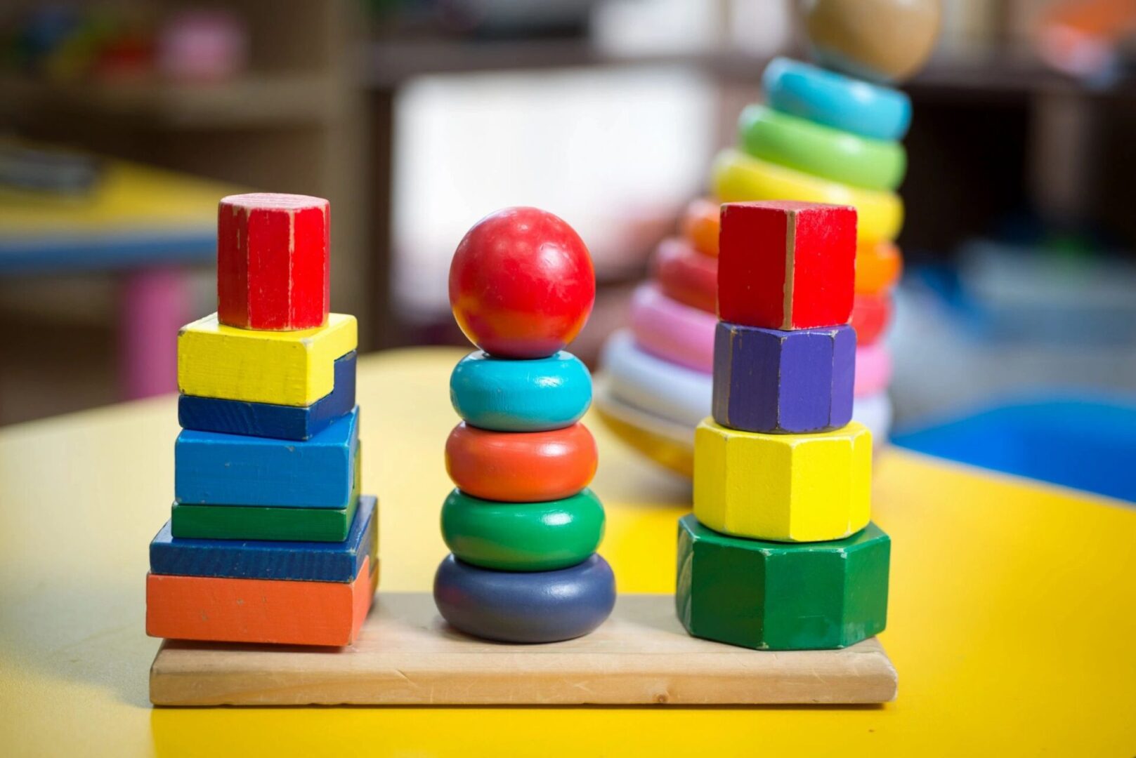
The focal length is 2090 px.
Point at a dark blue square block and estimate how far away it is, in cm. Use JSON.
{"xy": [270, 554], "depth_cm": 74.9}
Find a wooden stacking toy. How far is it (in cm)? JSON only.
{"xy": [266, 446], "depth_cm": 74.7}
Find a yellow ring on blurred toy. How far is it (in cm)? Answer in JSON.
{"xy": [804, 187], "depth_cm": 96.2}
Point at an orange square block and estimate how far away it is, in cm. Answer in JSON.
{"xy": [257, 608], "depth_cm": 75.0}
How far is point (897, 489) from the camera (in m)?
1.06
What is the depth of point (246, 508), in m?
0.75
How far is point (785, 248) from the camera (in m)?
0.76
